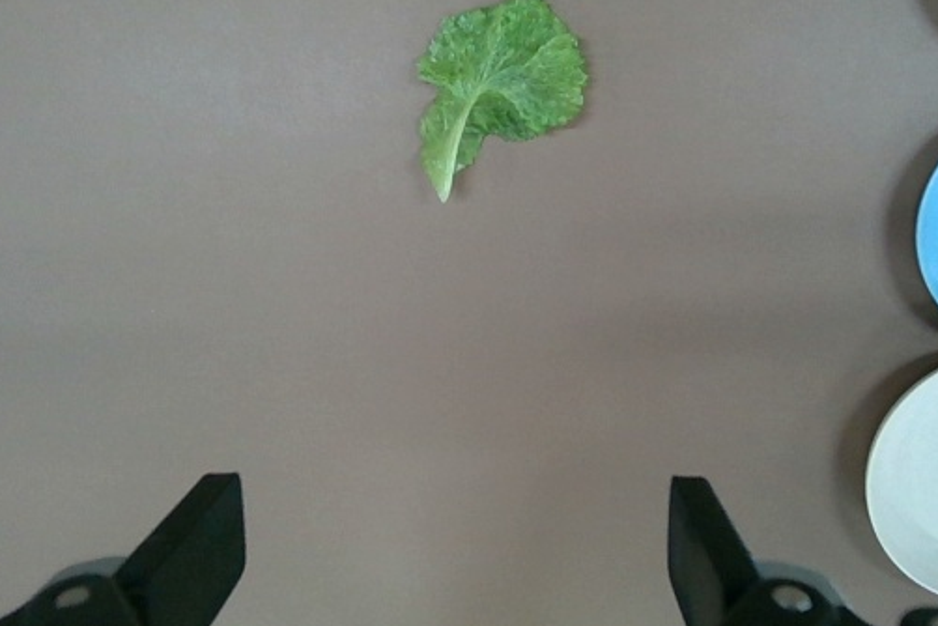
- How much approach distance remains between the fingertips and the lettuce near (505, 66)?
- Around 0.418 m forward.
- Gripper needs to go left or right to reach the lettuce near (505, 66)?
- Right, no doubt.
